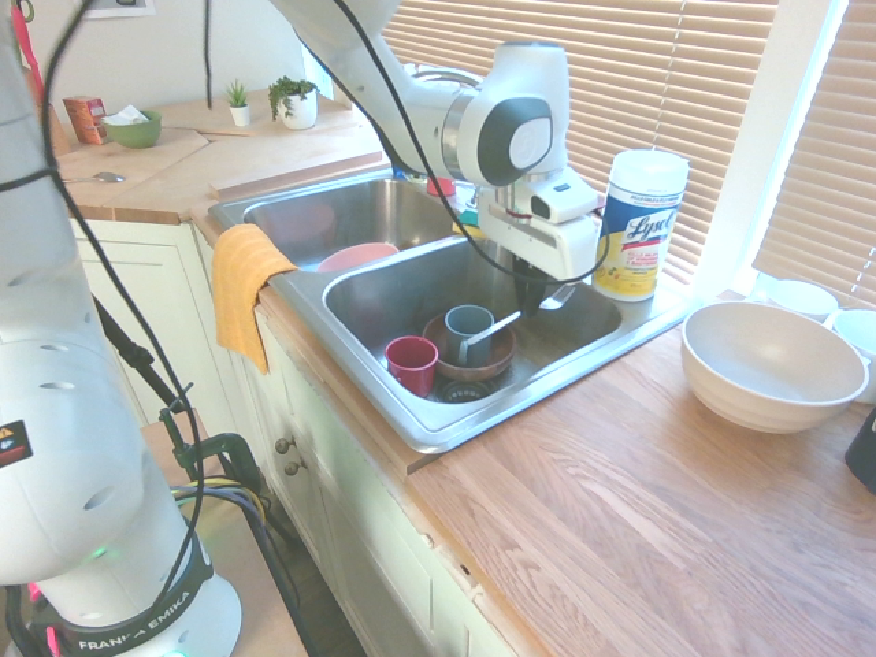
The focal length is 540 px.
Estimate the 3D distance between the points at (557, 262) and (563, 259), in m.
0.012
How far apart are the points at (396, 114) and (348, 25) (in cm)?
19.2
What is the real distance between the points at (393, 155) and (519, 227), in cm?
18.8
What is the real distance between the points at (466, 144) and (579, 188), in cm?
16.2
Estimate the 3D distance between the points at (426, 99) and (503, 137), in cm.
10.5
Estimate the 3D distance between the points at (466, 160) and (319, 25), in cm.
19.7
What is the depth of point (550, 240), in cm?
64.2
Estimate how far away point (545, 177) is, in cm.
60.9
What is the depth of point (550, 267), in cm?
65.8
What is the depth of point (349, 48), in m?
0.401
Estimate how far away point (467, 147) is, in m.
0.521
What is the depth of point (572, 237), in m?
0.602
